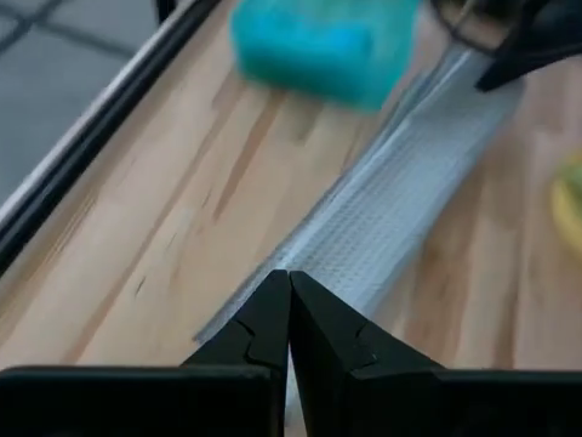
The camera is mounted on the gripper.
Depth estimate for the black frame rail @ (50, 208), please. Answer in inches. 13.3 in.
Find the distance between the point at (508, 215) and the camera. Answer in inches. 15.6 in.
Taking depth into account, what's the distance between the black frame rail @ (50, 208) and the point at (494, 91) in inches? 16.7 in.
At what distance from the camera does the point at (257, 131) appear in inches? 16.3 in.
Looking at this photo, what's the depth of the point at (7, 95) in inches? 60.4 in.
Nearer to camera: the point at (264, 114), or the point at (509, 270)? The point at (509, 270).
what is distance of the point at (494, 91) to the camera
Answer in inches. 15.1 in.
